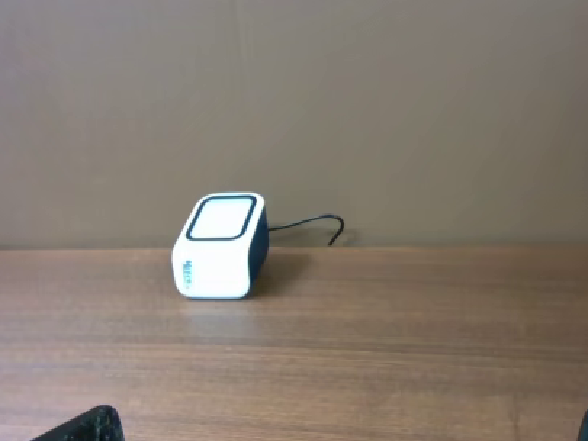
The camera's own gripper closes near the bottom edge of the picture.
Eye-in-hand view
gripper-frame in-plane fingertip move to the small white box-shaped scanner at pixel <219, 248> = Left: 0.144m, then down: 0.133m
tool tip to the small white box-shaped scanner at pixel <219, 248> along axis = 0.396m
